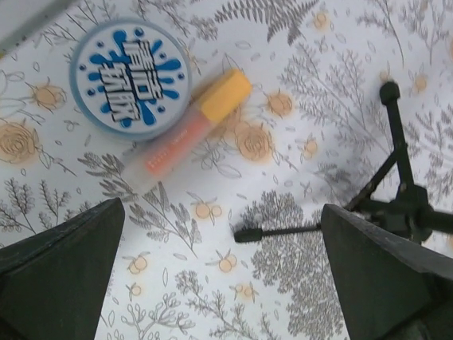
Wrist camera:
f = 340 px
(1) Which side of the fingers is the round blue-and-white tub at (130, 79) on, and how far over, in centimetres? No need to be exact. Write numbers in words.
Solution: Left five centimetres.
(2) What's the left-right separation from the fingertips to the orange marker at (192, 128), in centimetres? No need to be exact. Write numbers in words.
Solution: Left two centimetres.
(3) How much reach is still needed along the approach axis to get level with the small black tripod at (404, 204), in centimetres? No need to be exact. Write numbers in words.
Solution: Five centimetres.
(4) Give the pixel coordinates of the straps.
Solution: Not in this picture.
